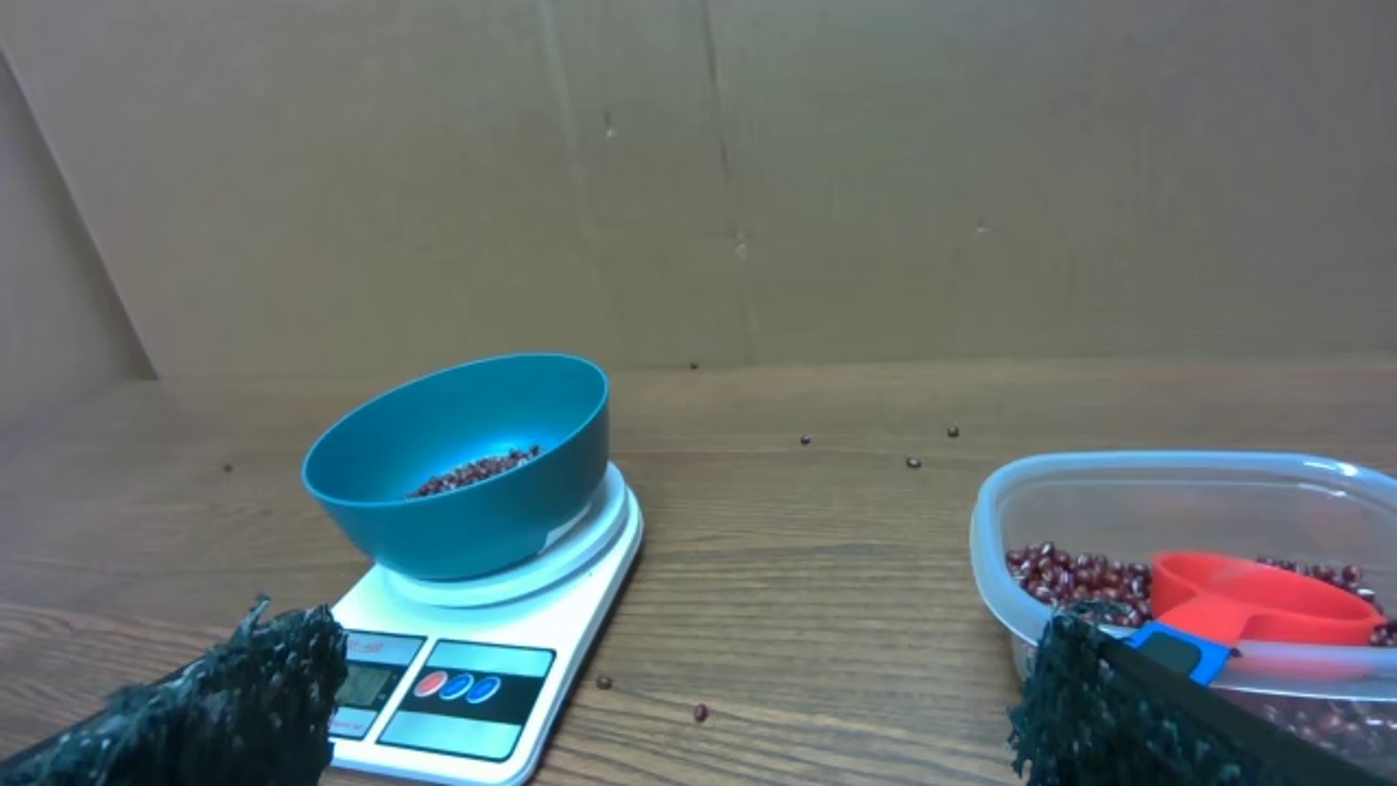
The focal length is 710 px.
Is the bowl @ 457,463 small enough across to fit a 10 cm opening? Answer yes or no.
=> no
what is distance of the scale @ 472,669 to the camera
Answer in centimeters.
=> 33.3 cm
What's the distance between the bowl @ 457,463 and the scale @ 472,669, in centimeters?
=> 16.3 cm
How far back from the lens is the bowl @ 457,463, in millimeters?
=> 464 mm
